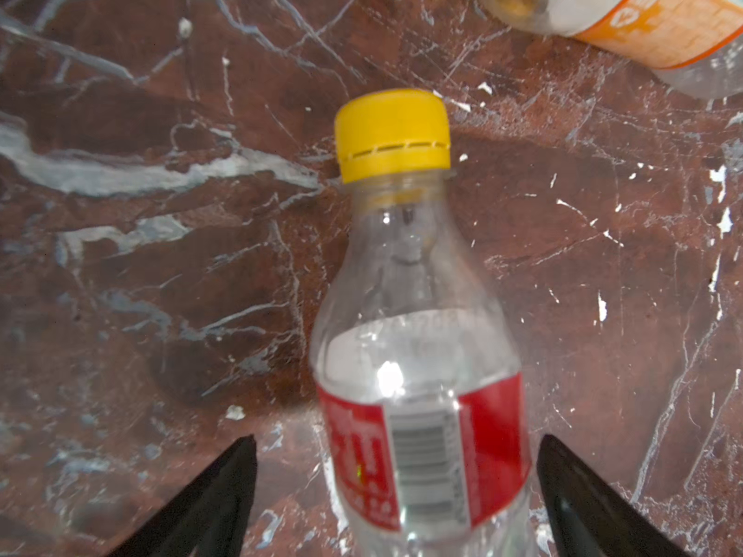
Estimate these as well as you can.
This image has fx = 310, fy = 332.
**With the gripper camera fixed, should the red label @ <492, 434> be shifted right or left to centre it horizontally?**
Left.

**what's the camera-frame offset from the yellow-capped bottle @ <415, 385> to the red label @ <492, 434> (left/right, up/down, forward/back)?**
1.7 cm right; 1.1 cm down; 0.3 cm forward.

